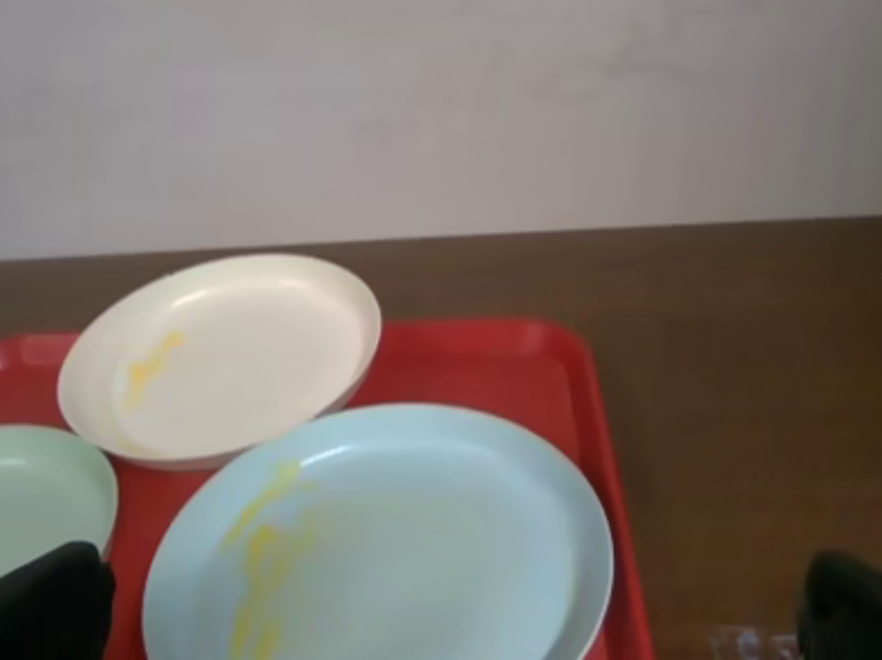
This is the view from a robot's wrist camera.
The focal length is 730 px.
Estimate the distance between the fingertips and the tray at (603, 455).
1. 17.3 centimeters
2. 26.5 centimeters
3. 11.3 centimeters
2.
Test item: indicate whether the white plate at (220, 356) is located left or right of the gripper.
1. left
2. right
1.
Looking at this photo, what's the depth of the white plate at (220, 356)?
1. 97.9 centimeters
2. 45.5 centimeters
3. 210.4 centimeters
2.
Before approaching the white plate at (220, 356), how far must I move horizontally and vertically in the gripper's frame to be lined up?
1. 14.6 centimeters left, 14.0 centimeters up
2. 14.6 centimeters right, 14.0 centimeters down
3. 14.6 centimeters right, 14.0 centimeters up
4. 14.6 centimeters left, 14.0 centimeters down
4.
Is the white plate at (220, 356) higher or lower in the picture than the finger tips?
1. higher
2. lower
1.
